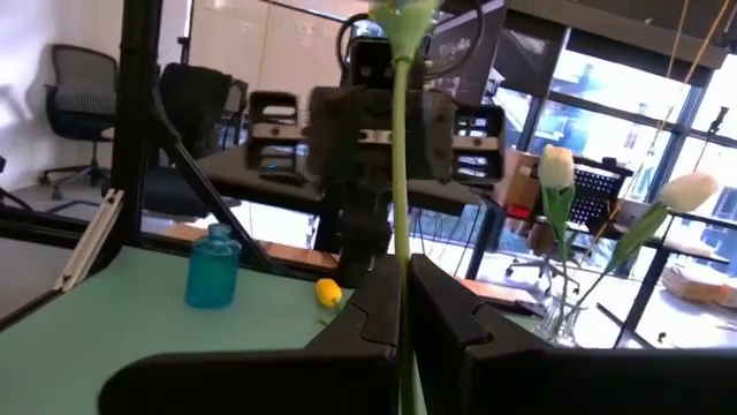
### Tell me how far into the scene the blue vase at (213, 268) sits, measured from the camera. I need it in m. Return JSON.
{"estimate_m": 0.483}

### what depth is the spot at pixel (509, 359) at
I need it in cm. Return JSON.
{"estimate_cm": 4.6}

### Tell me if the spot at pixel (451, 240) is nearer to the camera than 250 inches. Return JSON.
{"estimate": true}

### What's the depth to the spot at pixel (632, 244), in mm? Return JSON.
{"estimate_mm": 416}

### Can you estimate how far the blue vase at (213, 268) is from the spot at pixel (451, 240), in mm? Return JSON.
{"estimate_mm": 2767}

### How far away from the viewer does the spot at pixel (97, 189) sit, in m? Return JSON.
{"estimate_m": 2.922}

